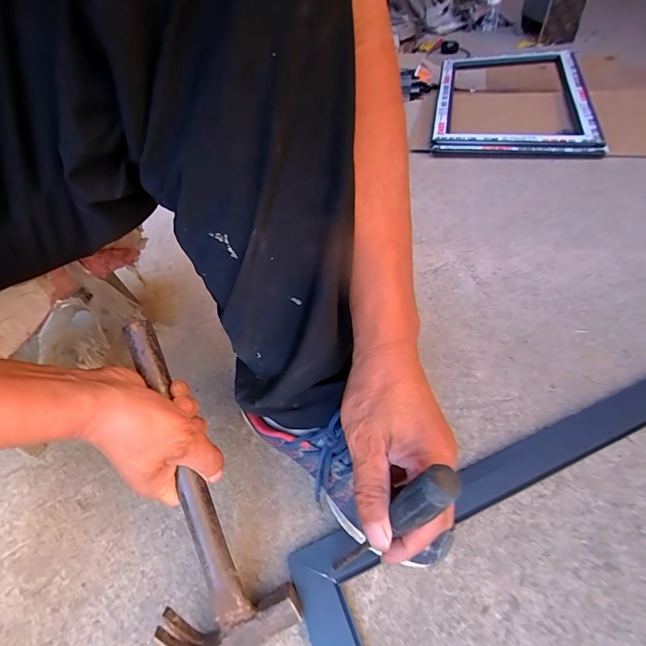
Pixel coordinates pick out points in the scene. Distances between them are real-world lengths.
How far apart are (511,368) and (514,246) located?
251mm

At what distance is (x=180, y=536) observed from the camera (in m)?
0.400

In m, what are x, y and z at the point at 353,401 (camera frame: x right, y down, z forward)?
(0.022, 0.057, 0.266)

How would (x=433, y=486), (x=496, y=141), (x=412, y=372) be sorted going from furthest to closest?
(x=496, y=141), (x=412, y=372), (x=433, y=486)

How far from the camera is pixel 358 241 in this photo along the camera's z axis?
27.0 cm

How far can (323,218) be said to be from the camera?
0.218m

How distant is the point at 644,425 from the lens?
42.1 cm

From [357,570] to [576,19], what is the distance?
1720 mm

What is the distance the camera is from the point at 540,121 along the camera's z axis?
839 millimetres

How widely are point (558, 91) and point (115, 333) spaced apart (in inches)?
41.31

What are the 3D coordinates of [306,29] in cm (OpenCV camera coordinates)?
(-0.7, -12.0, 15.1)

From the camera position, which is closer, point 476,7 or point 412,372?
point 412,372

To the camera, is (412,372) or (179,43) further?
(412,372)

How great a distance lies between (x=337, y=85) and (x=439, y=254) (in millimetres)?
498

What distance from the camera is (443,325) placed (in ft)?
1.824

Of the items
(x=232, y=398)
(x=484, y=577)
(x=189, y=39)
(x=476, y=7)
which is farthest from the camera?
(x=476, y=7)

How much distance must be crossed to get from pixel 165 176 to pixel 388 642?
409 mm

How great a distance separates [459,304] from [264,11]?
0.487 metres

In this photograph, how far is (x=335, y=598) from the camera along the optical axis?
1.121 feet

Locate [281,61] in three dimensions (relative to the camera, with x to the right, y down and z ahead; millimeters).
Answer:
(-17, -110, 155)

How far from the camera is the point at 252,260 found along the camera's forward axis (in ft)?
0.745

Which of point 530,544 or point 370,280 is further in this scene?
point 530,544

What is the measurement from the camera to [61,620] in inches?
14.22
